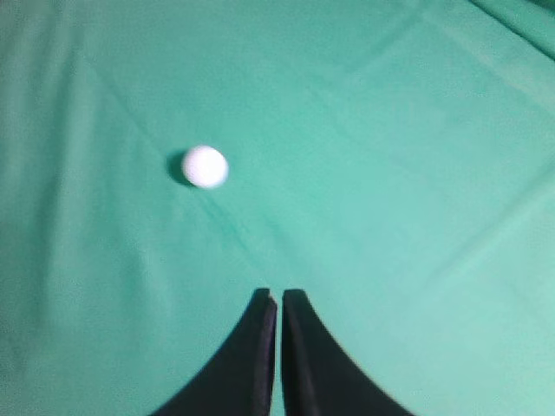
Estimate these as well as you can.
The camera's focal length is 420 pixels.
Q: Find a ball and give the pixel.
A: <204, 167>
